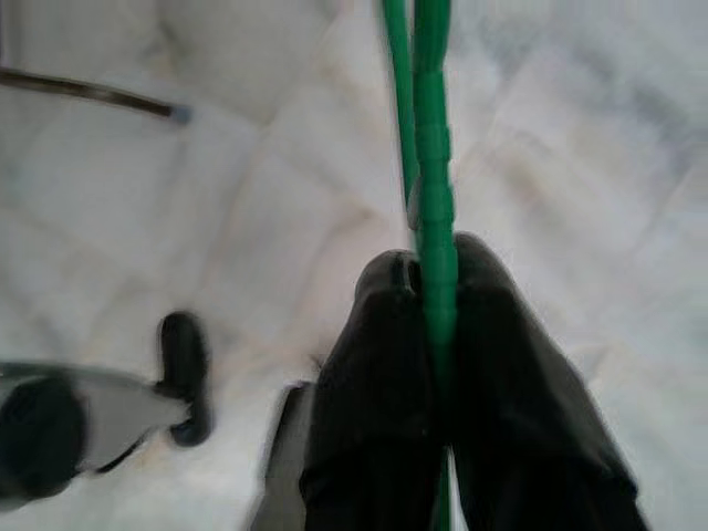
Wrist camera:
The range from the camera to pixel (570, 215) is 652 mm.
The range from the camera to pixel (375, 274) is 75 mm.
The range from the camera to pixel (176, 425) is 556 mm.
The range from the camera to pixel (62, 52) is 814 mm.
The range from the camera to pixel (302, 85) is 657 mm.
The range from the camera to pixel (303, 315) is 651 mm.
